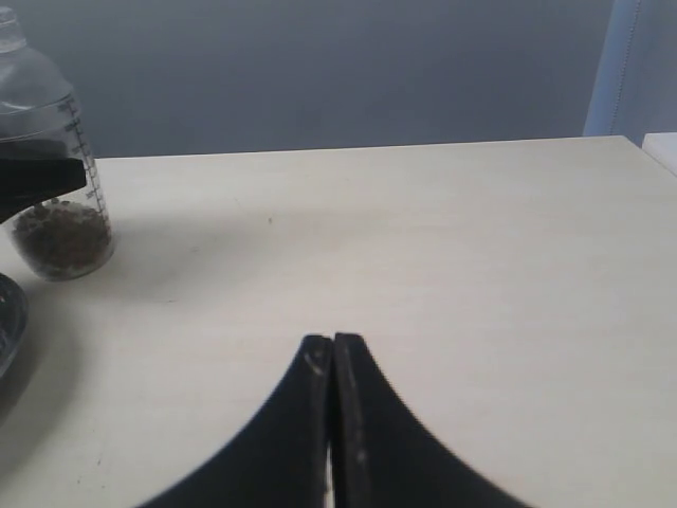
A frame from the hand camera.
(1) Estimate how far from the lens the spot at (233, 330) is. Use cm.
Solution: 36.9 centimetres
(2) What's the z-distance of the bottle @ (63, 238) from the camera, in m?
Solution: 0.408 metres
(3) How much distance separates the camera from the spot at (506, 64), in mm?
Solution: 885 millimetres
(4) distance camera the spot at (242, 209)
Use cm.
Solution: 51.8 centimetres
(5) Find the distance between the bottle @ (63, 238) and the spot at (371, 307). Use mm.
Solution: 244 millimetres
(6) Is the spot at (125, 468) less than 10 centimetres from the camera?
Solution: No
